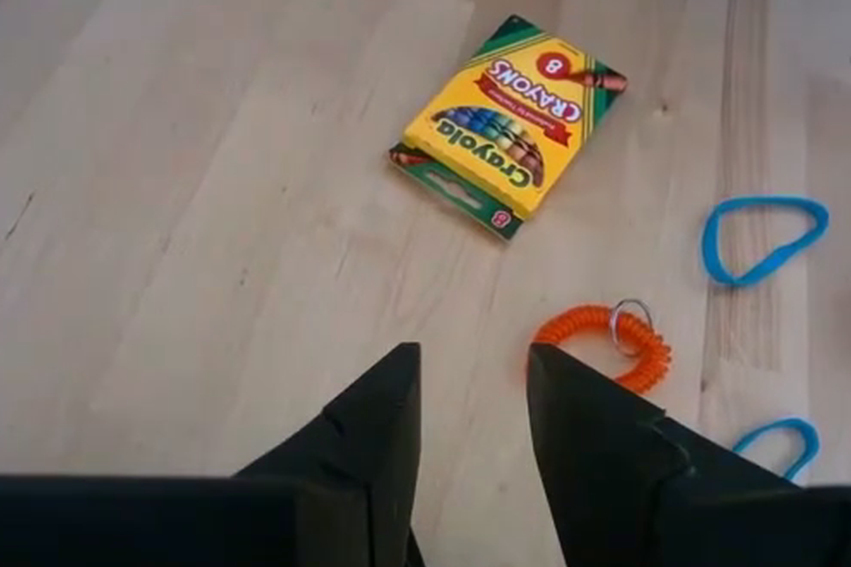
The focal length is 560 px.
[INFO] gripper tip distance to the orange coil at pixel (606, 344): 14.5 cm.
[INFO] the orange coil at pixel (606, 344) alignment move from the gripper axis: Right: 6.8 cm and down: 5.5 cm.
